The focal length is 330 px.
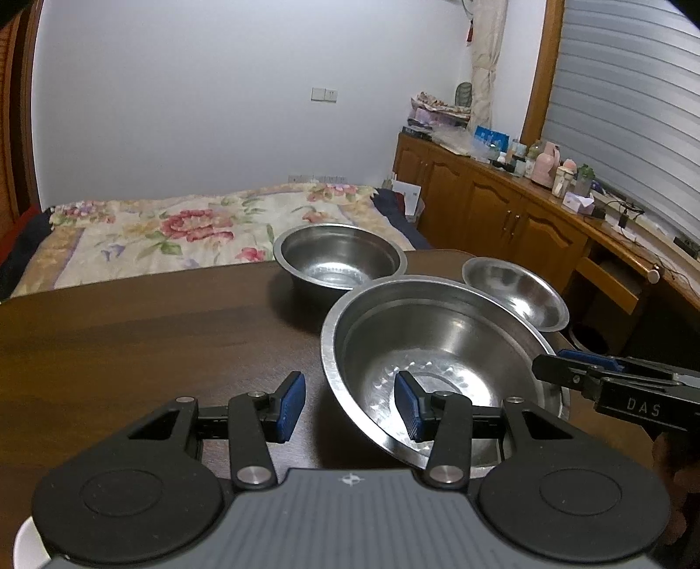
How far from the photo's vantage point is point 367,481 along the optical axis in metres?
0.059

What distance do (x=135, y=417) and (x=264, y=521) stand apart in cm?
20.1

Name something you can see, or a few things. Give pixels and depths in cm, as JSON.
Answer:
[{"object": "dark wooden table", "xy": [131, 332], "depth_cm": 24.6}]

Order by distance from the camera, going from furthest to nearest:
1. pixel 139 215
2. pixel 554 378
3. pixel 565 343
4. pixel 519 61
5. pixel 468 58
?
pixel 468 58 → pixel 519 61 → pixel 139 215 → pixel 565 343 → pixel 554 378

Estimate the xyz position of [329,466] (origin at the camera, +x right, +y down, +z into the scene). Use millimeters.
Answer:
(-14, 104, 190)

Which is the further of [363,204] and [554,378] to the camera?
[363,204]

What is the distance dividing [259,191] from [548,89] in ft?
5.794

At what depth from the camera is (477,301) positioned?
25.0 cm

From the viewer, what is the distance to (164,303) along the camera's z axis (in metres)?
0.284

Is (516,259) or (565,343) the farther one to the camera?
(516,259)

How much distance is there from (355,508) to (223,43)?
2.174 meters

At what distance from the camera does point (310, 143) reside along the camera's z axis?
77.33 inches

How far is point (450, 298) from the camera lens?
0.256m

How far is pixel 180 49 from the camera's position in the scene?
4.131 feet

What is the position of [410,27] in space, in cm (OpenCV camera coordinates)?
(40.6, -191.4, 161.8)

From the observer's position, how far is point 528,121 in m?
1.526

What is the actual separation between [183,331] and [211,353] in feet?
0.129

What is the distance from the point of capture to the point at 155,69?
127.0 centimetres
